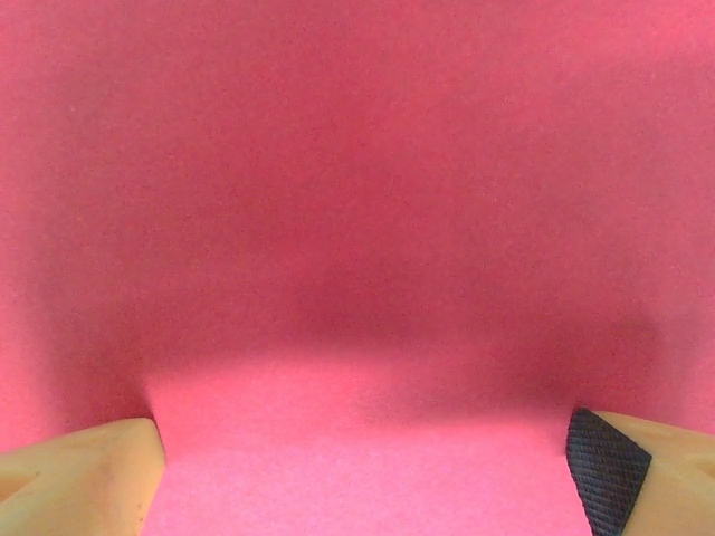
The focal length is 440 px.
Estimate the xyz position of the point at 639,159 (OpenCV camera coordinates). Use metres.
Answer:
(0.049, -0.019, 0.076)

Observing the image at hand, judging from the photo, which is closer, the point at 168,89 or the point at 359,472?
the point at 168,89

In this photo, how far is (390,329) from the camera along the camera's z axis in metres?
0.085

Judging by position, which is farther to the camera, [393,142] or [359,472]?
[359,472]

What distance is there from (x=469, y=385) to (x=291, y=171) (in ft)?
0.181

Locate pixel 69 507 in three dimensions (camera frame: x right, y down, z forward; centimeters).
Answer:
(-4.4, 3.6, 6.6)

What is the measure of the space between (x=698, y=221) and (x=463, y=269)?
4.4 centimetres

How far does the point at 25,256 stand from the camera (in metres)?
0.080

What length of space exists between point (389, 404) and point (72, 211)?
0.070 meters

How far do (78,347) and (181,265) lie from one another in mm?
28

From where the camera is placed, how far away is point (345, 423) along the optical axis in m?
0.091

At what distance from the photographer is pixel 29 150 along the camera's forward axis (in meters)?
0.074

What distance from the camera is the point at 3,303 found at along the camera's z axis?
0.082 meters

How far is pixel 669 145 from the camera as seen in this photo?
0.076m

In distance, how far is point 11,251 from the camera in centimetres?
7.9

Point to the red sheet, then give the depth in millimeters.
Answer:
[358,201], 78 millimeters

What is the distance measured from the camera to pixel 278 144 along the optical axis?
7.5 centimetres
